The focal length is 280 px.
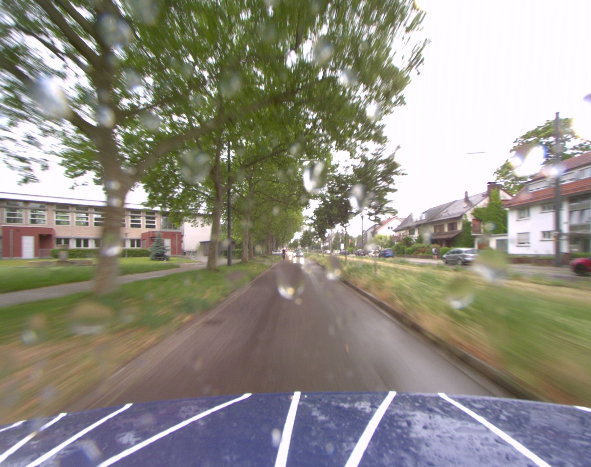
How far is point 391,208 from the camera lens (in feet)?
36.3

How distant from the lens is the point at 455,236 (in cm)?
4360

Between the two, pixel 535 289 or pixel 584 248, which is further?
pixel 584 248

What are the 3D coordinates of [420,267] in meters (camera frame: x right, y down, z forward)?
(10.79, 2.95, 23.92)

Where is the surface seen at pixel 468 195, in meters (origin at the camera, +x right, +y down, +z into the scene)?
(28.75, -6.20, 46.79)

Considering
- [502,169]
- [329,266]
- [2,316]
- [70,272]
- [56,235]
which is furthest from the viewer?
[502,169]

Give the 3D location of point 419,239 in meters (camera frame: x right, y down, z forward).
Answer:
(21.82, 1.21, 48.88)

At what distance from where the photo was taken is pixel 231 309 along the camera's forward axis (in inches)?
315

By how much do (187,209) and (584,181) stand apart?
3663 centimetres

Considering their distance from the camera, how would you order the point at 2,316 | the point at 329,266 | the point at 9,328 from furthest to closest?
1. the point at 329,266
2. the point at 2,316
3. the point at 9,328

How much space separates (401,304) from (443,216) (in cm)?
4763

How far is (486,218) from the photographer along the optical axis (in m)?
41.0

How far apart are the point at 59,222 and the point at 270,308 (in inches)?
2228

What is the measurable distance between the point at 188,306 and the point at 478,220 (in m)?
45.7

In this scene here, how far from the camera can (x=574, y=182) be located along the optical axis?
2610cm

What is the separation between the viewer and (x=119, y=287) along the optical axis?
7.40 meters

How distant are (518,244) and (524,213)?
3439 mm

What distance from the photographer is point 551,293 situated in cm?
994

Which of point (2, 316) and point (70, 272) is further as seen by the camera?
point (70, 272)

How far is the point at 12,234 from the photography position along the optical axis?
33.0 m

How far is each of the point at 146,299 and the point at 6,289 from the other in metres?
5.50

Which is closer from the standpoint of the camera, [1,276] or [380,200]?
[380,200]

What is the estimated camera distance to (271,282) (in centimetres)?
1398
